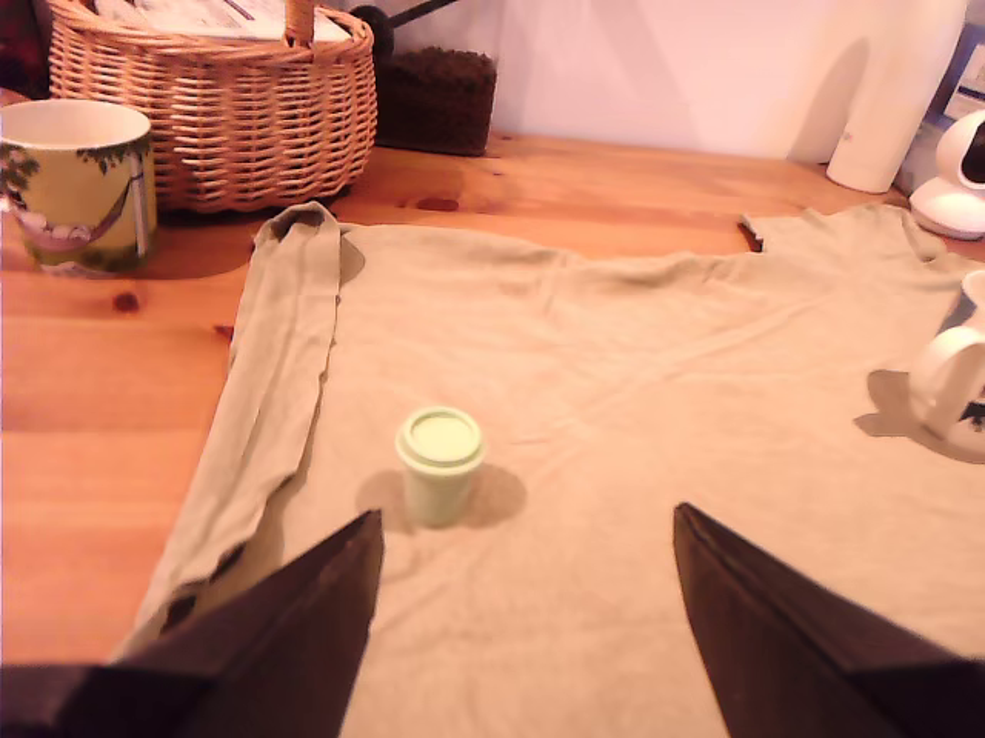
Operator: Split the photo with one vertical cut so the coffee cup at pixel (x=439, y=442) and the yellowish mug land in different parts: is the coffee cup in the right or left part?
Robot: right
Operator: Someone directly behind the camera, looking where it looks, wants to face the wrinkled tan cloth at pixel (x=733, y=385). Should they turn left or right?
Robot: right
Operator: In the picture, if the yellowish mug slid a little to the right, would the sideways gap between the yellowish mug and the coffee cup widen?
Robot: no
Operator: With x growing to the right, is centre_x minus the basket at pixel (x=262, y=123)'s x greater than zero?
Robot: yes
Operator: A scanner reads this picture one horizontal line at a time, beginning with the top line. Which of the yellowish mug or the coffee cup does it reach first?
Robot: the yellowish mug
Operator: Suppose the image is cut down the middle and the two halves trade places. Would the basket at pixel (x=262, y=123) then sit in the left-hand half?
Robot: no
